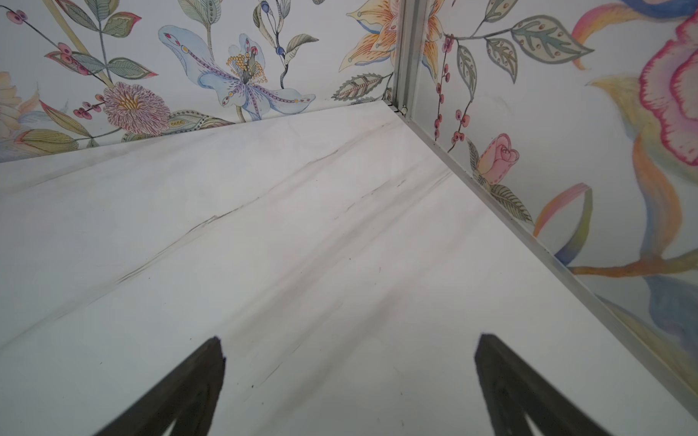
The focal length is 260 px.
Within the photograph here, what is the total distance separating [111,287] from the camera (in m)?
0.224

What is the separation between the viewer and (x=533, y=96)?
279 mm

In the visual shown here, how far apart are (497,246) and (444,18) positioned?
0.338 m

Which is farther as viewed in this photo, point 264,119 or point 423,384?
point 264,119

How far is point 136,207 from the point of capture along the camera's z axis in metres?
0.295

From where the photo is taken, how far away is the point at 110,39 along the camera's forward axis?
0.349 m

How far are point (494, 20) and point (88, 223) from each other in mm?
516

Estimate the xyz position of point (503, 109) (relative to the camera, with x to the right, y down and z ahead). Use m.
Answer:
(0.194, -0.128, 0.319)

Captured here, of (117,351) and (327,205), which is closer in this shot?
(117,351)

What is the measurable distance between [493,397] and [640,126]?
248mm

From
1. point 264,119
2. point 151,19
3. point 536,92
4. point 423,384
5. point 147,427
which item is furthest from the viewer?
point 264,119

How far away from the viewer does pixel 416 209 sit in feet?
0.932

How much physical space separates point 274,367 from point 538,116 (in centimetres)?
34.2

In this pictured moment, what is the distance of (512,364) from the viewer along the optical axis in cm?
7.9

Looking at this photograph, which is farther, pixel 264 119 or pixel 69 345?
pixel 264 119

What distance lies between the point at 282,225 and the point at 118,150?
317mm

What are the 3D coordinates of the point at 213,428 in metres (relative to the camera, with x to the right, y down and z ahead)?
(-0.082, 0.118, 0.157)

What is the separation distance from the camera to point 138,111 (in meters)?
0.412

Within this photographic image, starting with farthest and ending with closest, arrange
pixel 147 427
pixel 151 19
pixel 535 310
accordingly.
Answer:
pixel 151 19, pixel 535 310, pixel 147 427

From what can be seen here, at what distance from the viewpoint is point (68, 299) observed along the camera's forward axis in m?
0.216

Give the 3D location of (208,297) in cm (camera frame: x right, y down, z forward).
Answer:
(-11.8, 6.2, 21.5)

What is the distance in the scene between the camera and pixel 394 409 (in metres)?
0.163

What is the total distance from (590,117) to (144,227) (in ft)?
1.478
